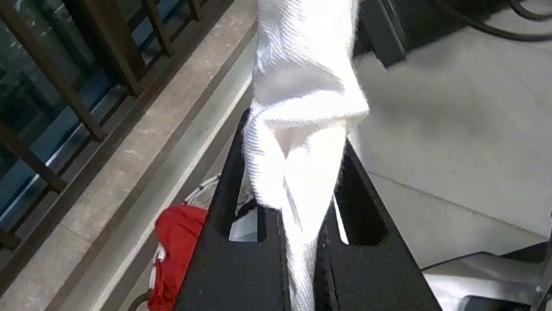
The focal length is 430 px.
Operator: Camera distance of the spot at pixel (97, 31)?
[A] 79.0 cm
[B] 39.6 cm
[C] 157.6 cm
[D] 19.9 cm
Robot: [A] 79.0 cm
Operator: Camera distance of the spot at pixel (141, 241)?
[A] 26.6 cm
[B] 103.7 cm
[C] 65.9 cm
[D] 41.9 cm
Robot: [B] 103.7 cm
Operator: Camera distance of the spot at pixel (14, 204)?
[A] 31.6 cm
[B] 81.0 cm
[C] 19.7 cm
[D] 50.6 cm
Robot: [B] 81.0 cm
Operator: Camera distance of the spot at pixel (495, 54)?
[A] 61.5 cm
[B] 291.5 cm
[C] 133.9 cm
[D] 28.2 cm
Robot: [C] 133.9 cm
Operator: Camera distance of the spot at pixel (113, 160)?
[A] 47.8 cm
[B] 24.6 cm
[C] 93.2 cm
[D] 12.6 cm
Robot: [C] 93.2 cm
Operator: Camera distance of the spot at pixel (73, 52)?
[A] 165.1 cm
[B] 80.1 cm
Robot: [B] 80.1 cm
